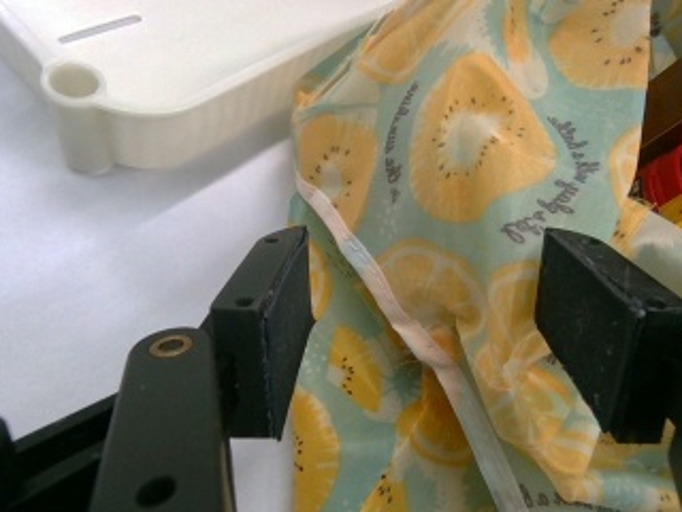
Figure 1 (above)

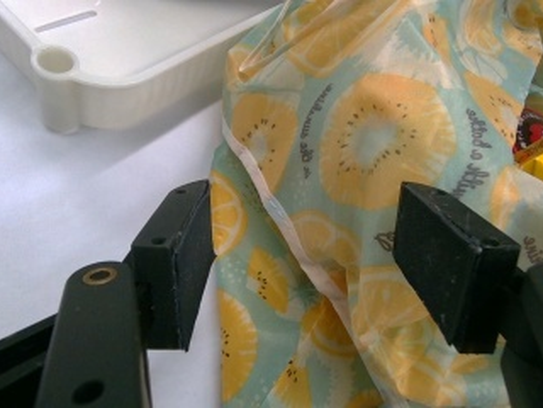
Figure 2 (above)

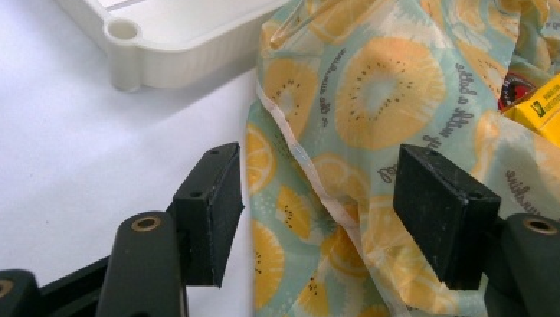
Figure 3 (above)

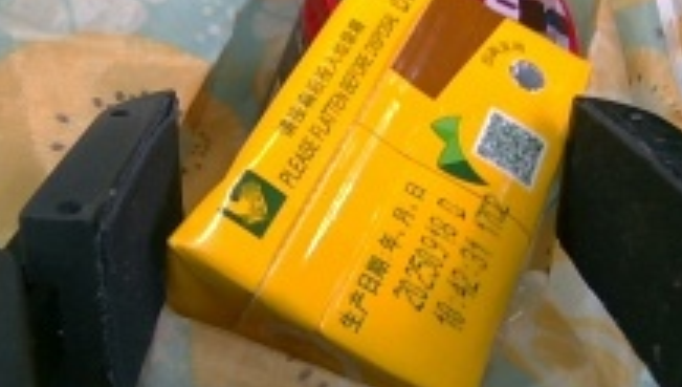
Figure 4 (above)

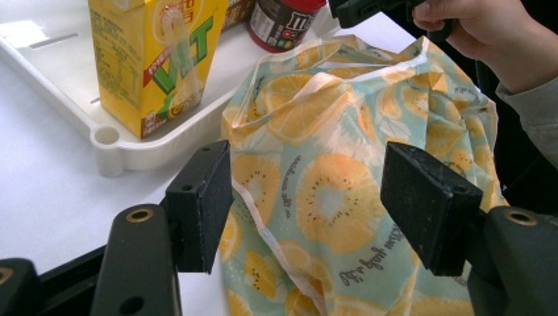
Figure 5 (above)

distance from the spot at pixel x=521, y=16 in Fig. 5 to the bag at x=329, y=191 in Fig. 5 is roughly 10.3 in
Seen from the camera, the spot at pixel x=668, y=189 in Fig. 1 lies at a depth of 6.7 in.
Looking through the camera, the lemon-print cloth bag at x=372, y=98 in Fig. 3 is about 4.5 in away.
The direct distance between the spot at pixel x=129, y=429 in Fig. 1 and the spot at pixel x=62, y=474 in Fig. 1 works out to 0.5 in.
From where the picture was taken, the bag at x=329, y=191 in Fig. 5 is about 5.0 in away.
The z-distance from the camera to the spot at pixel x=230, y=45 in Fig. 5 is 12.0 in.
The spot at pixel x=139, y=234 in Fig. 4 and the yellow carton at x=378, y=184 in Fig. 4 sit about 1.3 in from each other.
